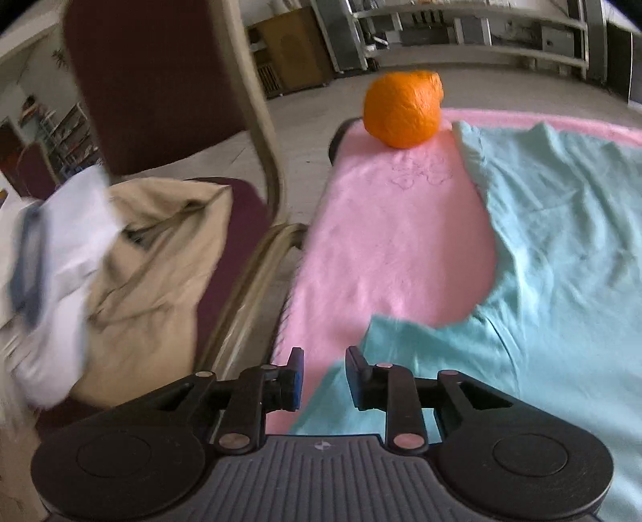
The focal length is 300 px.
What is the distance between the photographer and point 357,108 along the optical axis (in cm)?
136.0

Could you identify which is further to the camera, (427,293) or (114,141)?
(114,141)

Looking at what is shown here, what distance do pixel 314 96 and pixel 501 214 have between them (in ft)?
6.022

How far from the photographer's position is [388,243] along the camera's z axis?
0.246 meters

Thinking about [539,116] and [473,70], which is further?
[473,70]

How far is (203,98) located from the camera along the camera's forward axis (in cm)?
27.4

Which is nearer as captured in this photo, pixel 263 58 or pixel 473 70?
pixel 473 70

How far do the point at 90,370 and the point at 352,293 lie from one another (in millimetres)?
218

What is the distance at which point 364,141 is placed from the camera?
0.359 metres

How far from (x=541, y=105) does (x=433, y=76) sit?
4.510 ft

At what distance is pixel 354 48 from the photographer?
5.020ft

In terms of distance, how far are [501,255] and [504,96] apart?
1.566 meters

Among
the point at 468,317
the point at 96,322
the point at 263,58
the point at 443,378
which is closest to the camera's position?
the point at 443,378

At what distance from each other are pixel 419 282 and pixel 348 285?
5.5 cm

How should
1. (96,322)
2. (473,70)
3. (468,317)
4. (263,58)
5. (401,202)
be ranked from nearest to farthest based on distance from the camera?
(468,317) → (96,322) → (401,202) → (473,70) → (263,58)

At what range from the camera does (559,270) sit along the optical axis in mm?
176

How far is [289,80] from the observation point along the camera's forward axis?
1698mm

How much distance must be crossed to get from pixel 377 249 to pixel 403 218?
0.142 ft

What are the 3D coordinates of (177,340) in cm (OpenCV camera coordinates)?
(-10.0, 3.8, 18.4)

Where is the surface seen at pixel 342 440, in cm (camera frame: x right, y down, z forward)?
(0.4, 3.5, 6.1)

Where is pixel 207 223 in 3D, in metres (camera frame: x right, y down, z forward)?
(-0.096, -0.049, 0.229)

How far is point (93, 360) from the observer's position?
0.177 meters

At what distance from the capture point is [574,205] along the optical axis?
0.202 m
